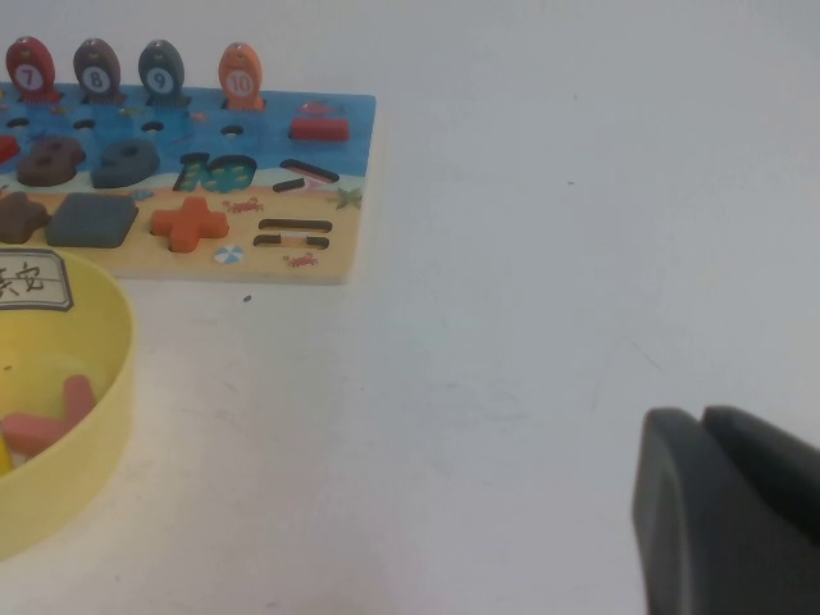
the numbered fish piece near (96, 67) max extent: 4 centimeters
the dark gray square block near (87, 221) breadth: 4 centimeters
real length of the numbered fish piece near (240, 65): 4 centimeters
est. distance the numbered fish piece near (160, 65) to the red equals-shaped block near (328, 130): 10 centimeters
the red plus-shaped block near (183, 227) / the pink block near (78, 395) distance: 11 centimeters
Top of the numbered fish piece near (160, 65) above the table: 4 centimeters
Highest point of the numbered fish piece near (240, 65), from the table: 4 centimeters
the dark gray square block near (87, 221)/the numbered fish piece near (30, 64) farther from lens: the numbered fish piece
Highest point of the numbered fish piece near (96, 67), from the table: 4 centimeters
